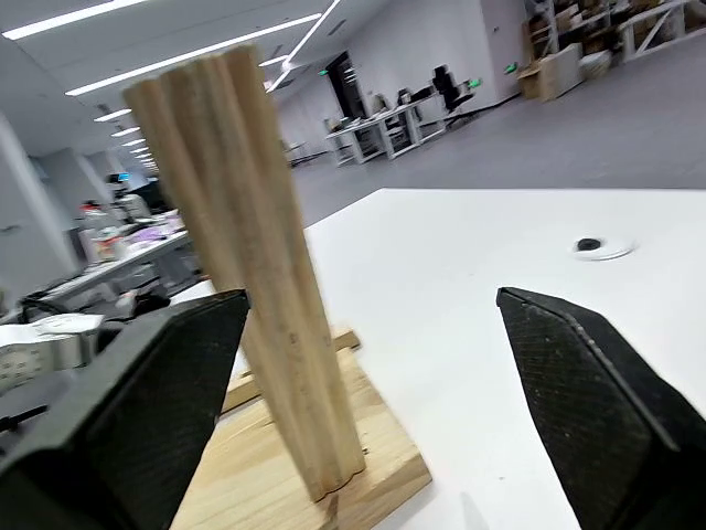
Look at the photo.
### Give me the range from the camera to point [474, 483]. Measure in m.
0.198 m

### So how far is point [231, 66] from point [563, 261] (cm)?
34.0 cm

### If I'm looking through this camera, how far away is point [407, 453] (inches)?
8.1 in

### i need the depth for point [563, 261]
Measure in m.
0.339 m

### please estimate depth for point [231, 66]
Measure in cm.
10.6 cm

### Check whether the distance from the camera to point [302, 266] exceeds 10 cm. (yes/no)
yes

